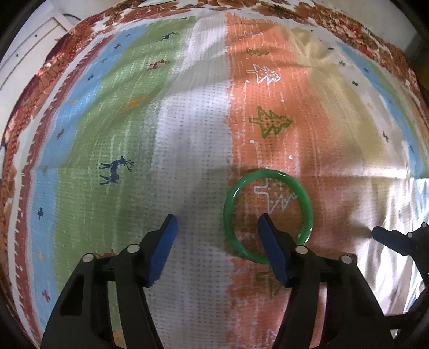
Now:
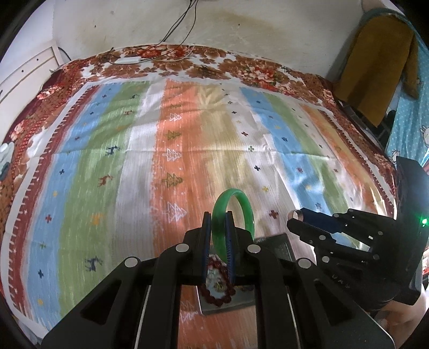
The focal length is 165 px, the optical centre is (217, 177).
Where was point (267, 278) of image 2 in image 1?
on the gripper
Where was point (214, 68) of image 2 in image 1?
[291, 9]
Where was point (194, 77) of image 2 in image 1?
[268, 15]
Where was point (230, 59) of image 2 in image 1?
[307, 4]
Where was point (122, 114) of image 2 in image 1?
[144, 69]
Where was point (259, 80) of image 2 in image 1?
[351, 38]
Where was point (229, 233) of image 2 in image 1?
on the gripper
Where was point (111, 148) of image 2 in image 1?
[113, 163]
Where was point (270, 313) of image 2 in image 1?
on the gripper
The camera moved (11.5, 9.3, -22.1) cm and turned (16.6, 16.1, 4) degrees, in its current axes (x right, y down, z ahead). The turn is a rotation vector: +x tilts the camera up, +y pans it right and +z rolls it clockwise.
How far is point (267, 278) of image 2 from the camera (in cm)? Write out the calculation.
Match in image 1: it moves with the camera, so can't triangulate
Depth ≈ 5.8 cm
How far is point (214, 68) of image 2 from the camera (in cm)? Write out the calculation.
Match in image 1: (291, 9)
Lens distortion: too large to triangulate
Depth ≈ 70.2 cm
